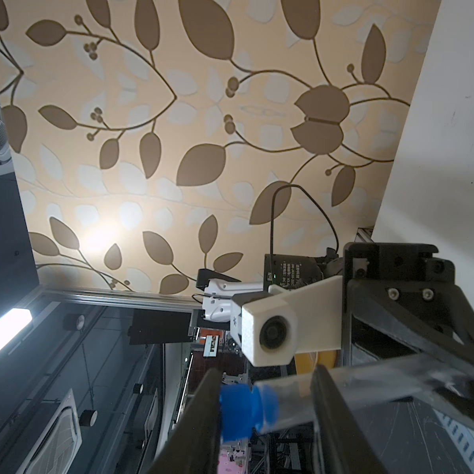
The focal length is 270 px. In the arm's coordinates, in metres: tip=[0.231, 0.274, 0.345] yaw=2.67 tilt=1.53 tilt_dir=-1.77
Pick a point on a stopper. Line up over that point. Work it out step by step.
Stopper: at (241, 411)
Where the gripper would land: (262, 383)
Error right in the image ≈ 0.003 m
Error up in the image ≈ -0.008 m
Image right, in the arm's axes = (cos(yaw), sin(yaw)) = (cos(2.67), sin(2.67)) = (-0.891, 0.454)
Image up, in the arm's axes = (-sin(yaw), cos(yaw)) = (-0.454, -0.891)
Move = error right × image right + error up × image up = 0.003 × (-0.891, 0.454) + (-0.008) × (-0.454, -0.891) = (0.001, 0.008) m
New position = tip + move = (0.231, 0.274) + (0.001, 0.008) = (0.232, 0.282) m
Distance to move = √(0.001² + 0.008²) = 0.008 m
Lined up before the move (within 0.02 m)? 0.008 < 0.02, so yes
